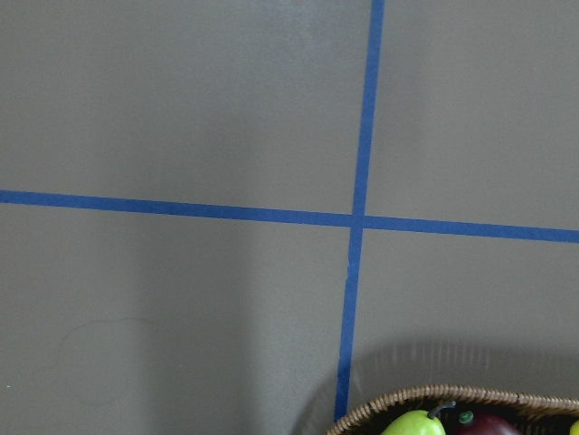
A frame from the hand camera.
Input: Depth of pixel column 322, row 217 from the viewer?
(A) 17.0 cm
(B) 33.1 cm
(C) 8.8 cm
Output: B
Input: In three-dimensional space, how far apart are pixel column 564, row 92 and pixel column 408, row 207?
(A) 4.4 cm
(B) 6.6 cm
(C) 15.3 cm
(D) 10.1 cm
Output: C
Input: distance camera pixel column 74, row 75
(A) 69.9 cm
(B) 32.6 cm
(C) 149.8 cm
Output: B
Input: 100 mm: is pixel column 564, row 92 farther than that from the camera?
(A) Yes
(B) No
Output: A
